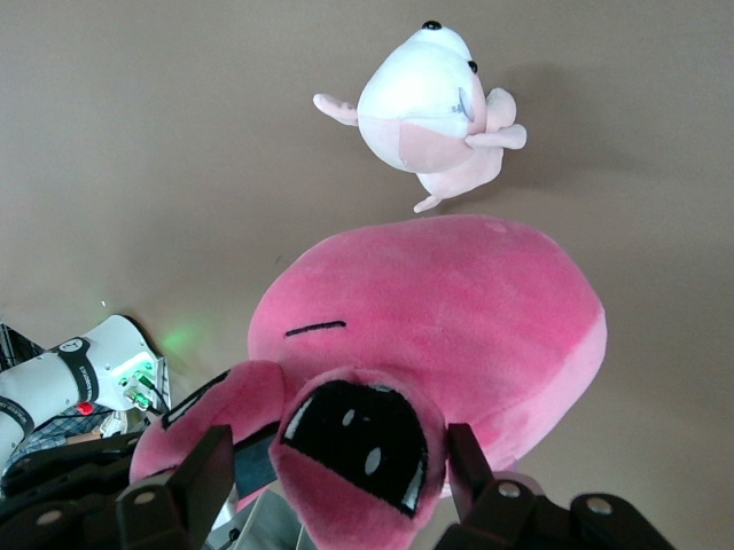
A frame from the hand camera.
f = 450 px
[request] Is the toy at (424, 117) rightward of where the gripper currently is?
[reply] Yes.
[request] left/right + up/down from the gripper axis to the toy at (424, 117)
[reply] 52 millimeters to the right, then 156 millimeters up.
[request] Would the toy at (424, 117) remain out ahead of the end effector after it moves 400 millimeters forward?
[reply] No.
